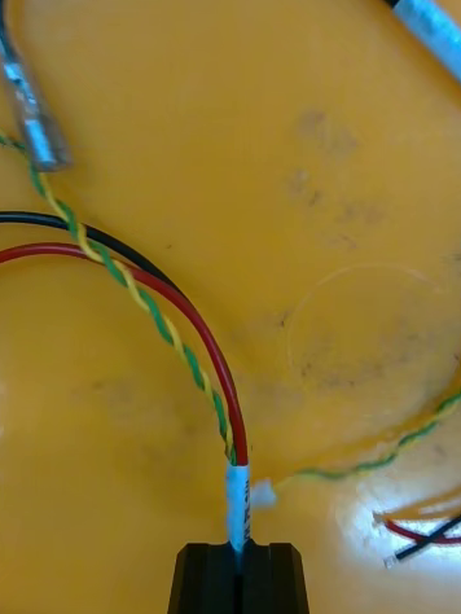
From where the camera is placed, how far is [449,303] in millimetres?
95

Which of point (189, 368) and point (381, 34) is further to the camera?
point (189, 368)

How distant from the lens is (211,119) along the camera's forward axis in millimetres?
85

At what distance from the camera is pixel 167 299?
0.314 feet

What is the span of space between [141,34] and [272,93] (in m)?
0.023

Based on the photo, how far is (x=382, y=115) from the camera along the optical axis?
84 mm

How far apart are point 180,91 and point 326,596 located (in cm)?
11.5

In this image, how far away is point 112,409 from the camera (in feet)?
0.342

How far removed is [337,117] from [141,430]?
2.79 inches

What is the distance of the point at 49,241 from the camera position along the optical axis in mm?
93

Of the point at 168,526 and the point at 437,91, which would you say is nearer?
the point at 437,91

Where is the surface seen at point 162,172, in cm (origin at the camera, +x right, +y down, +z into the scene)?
(-1.2, -2.3, 8.8)

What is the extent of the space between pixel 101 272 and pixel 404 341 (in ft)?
0.193

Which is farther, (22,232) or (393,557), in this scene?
(393,557)

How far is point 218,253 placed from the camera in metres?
0.093

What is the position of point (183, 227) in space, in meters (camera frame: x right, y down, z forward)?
(-0.008, -0.014, 0.091)

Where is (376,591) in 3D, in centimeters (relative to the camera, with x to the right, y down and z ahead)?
(3.5, 6.8, 11.9)

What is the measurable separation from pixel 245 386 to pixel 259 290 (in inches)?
0.79

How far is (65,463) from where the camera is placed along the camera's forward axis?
0.357ft

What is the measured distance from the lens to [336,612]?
0.122 m

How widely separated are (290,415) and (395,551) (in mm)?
44
